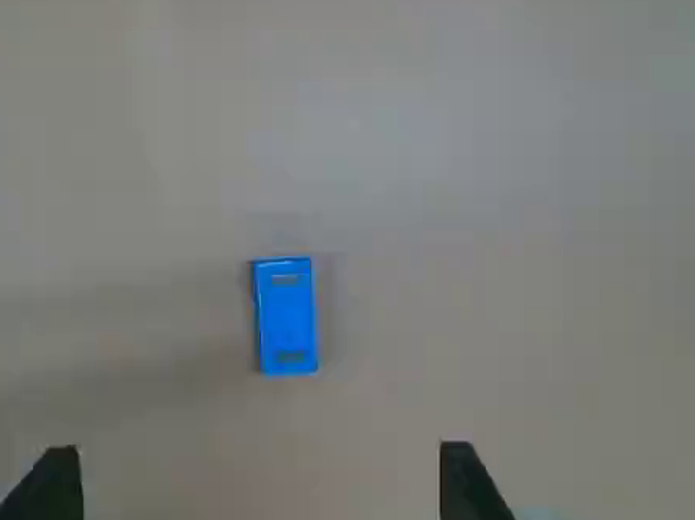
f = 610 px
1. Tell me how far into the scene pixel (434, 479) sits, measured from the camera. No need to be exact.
0.63 m.
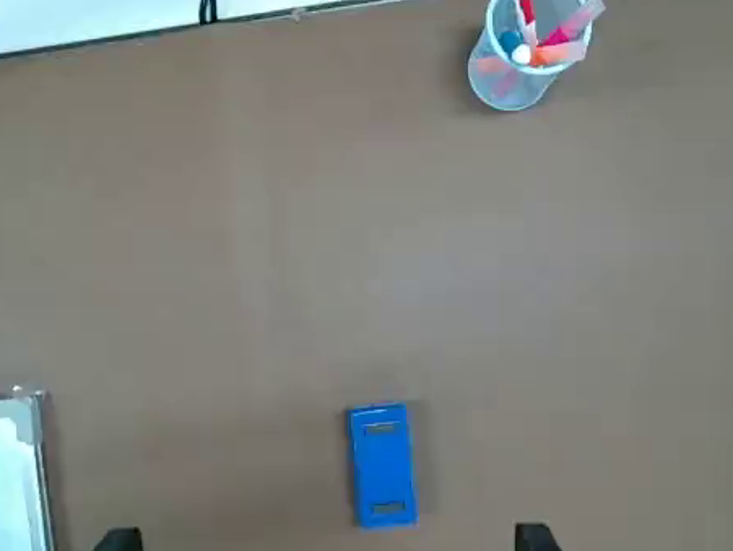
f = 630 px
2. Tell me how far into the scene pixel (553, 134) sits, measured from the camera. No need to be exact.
0.63 m.
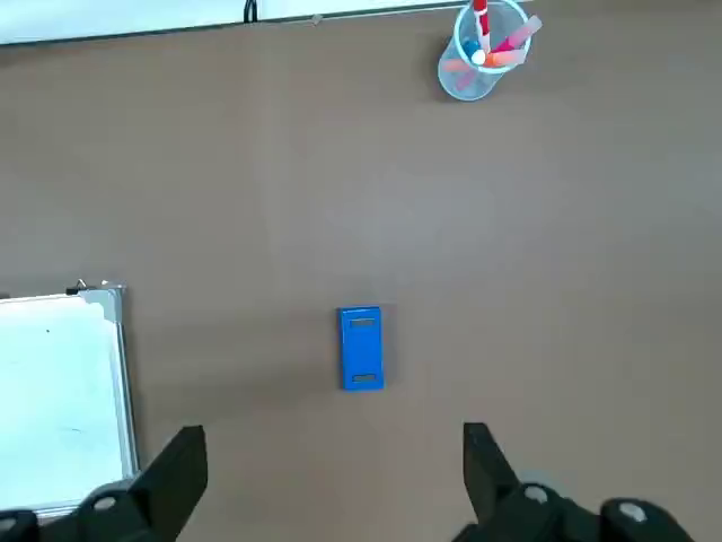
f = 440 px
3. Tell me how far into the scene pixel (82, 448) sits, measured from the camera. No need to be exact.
0.58 m.
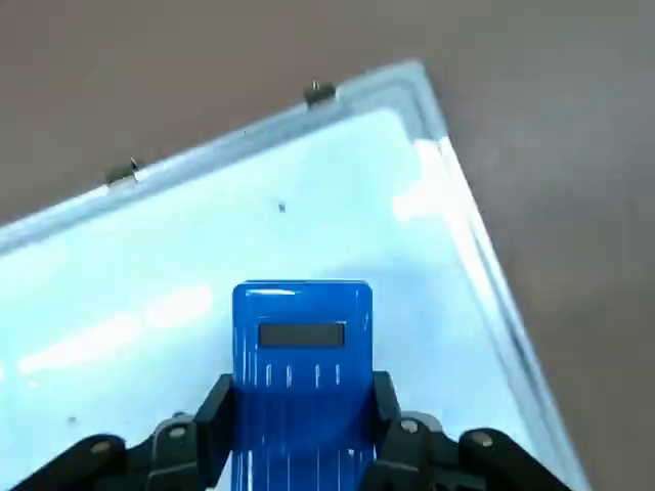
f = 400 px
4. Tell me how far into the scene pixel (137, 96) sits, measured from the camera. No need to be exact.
0.24 m.
